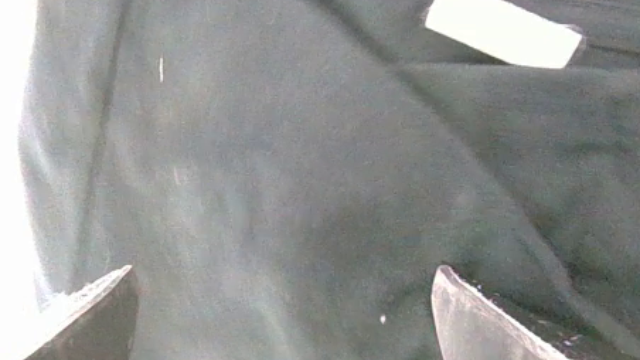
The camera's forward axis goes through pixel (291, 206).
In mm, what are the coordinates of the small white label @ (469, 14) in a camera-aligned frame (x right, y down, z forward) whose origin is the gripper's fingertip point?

47, -69, -10

